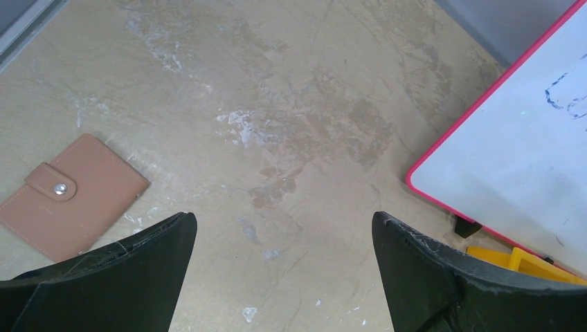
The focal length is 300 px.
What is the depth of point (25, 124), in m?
0.284
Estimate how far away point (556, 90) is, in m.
0.309
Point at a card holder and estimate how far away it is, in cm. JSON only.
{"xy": [69, 197], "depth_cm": 27.2}
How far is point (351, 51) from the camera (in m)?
0.405
